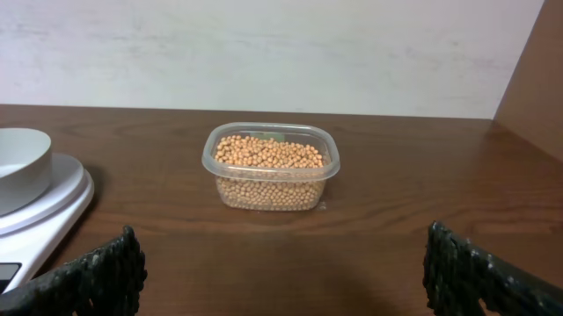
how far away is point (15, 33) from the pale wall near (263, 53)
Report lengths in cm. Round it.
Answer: Around 45 centimetres.
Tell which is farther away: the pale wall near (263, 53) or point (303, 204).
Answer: The more distant is the pale wall near (263, 53).
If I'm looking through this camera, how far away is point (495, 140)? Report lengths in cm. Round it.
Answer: 58 centimetres or so.
